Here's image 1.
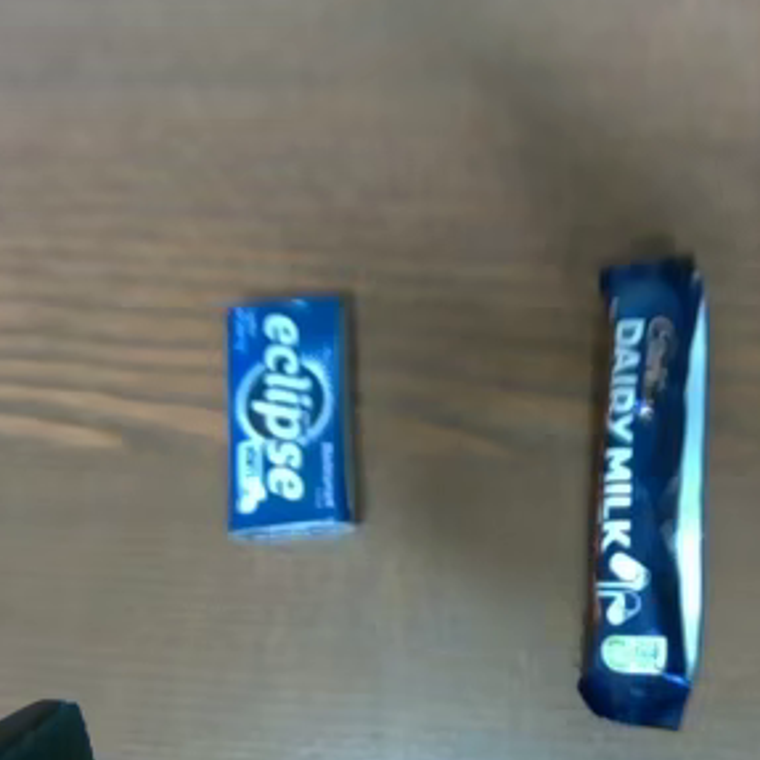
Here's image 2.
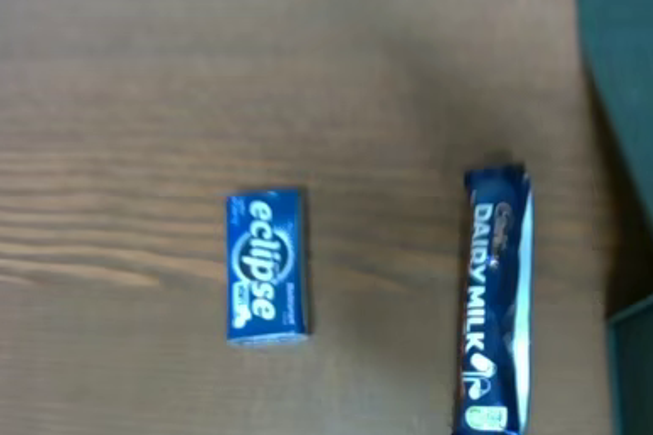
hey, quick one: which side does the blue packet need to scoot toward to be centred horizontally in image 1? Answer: Left.
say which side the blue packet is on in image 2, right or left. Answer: Right.
